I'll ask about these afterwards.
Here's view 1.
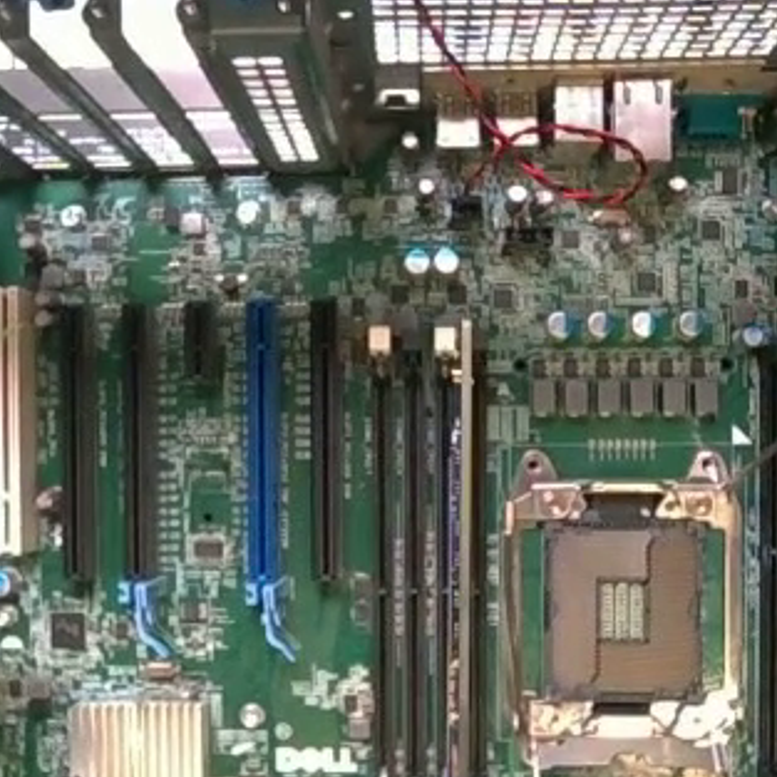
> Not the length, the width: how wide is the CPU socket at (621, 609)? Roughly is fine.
Roughly 8 cm
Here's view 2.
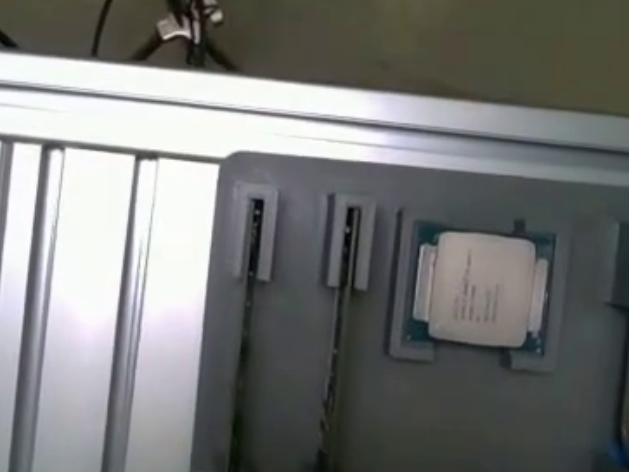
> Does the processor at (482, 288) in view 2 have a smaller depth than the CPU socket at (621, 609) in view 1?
Yes
